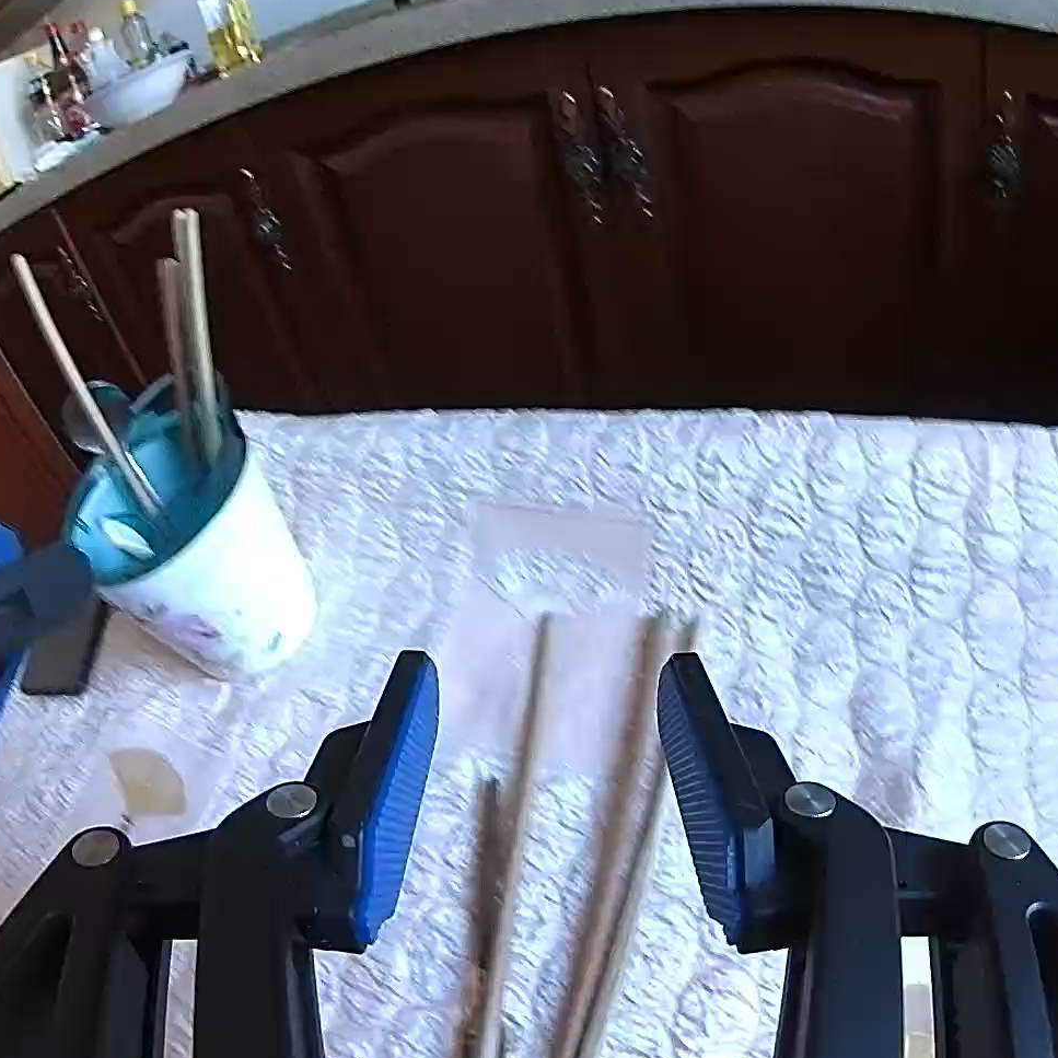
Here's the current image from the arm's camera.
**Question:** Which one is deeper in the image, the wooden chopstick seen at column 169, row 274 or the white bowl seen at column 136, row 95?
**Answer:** The white bowl is further away.

